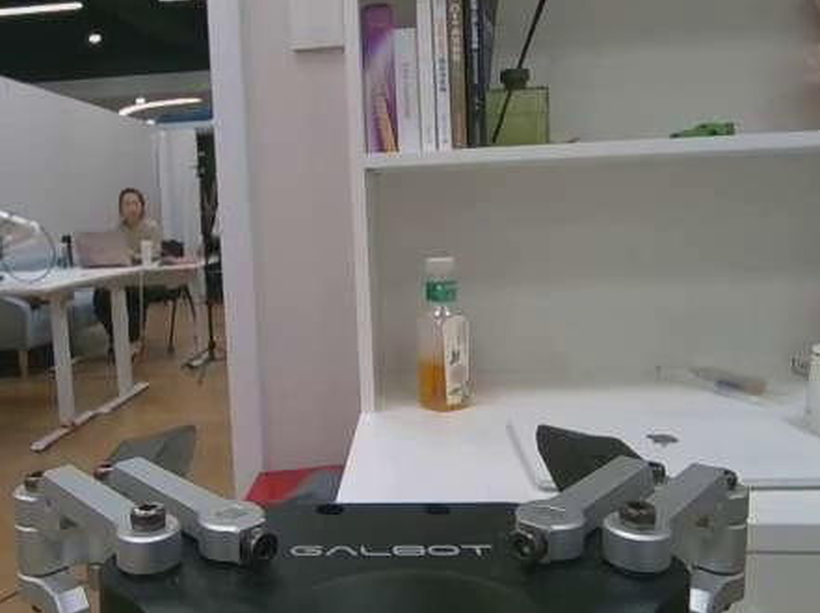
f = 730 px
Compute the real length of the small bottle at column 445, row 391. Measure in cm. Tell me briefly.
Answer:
I make the small bottle at column 445, row 391 about 20.3 centimeters.
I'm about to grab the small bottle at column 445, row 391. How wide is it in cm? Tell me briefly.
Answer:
Something like 6.4 centimeters.
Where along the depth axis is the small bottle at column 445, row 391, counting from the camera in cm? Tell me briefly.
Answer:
It's roughly 97.0 centimeters from the lens.
